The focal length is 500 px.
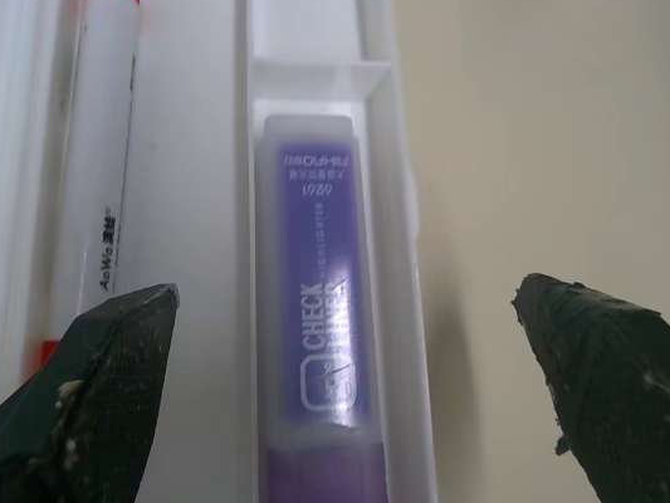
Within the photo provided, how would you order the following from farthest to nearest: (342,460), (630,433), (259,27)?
(259,27) → (342,460) → (630,433)

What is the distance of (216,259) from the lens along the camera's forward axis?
127mm

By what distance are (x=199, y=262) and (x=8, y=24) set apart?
75 millimetres

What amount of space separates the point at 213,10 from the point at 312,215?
74 millimetres

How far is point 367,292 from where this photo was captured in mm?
118

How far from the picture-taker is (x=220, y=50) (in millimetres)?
141

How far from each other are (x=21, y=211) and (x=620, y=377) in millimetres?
124

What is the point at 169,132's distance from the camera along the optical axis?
5.18 inches

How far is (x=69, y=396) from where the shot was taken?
5.9 centimetres

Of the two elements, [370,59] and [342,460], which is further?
[370,59]

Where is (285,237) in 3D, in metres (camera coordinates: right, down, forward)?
(-0.011, -0.003, 0.115)

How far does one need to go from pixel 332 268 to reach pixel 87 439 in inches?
2.56

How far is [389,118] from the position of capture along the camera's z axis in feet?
0.48

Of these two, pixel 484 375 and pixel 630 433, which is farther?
pixel 484 375

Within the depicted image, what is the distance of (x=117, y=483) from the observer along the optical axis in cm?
6.8

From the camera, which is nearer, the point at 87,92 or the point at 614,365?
the point at 614,365

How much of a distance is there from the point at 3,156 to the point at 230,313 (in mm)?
65

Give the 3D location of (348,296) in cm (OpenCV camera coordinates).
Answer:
(0.3, 1.0, 11.4)

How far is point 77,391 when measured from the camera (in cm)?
6.0

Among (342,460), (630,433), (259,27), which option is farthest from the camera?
(259,27)

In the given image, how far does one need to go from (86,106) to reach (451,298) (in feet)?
0.36

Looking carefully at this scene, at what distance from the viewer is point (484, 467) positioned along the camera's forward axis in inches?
4.91

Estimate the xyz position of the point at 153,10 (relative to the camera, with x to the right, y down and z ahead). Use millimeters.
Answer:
(-52, -69, 139)
